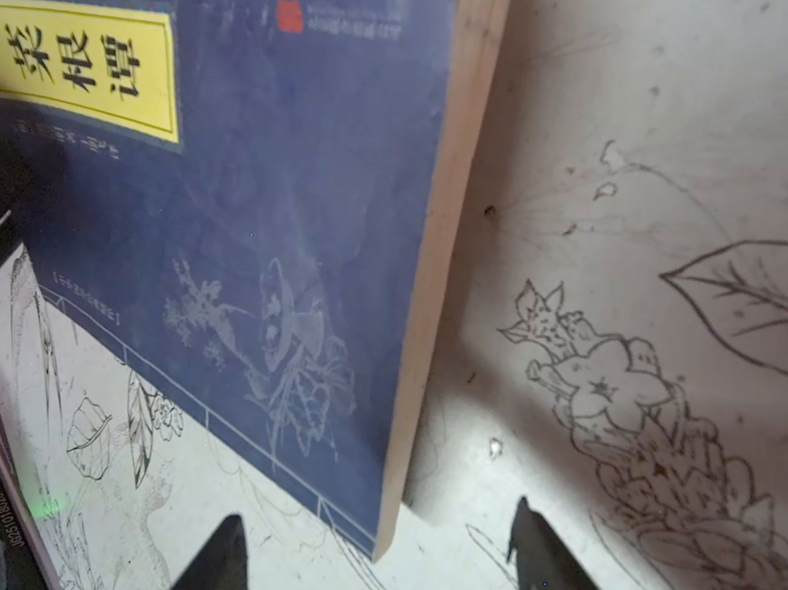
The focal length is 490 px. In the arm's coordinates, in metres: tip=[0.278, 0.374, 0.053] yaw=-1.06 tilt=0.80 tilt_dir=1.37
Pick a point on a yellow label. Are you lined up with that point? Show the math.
Yellow label: at (81, 59)
Where the gripper would land if lowered straight down: (471, 474)
Offset right in the image ≈ -0.098 m
Offset up in the image ≈ 0.108 m
Image right, in the arm's axes = (cos(yaw), sin(yaw)) = (cos(-1.06), sin(-1.06)) = (0.489, -0.872)
Image up, in the arm's axes = (-sin(yaw), cos(yaw)) = (0.872, 0.489)
Move = offset right * image right + offset up * image up = -0.098 * (0.489, -0.872) + 0.108 * (0.872, 0.489) = (0.046, 0.138) m
Goal = tip + move = (0.278, 0.374) + (0.046, 0.138) = (0.324, 0.512) m
Length of the move = sqrt(0.046^2 + 0.138^2) = 0.145 m
Lined up (within 0.02 m)? 0.145 >= 0.02, so no
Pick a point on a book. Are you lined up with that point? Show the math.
Book: at (237, 101)
Where the gripper would land if lowered straight down: (471, 474)
Offset right in the image ≈ -0.037 m
Offset up in the image ≈ 0.086 m
Image right, in the arm's axes = (cos(yaw), sin(yaw)) = (cos(-1.06), sin(-1.06)) = (0.489, -0.872)
Image up, in the arm's axes = (-sin(yaw), cos(yaw)) = (0.872, 0.489)
Move = offset right * image right + offset up * image up = -0.037 * (0.489, -0.872) + 0.086 * (0.872, 0.489) = (0.057, 0.074) m
Goal = tip + move = (0.278, 0.374) + (0.057, 0.074) = (0.335, 0.448) m
Length of the move = sqrt(0.057^2 + 0.074^2) = 0.093 m
Lined up (within 0.02 m)? 0.093 >= 0.02, so no
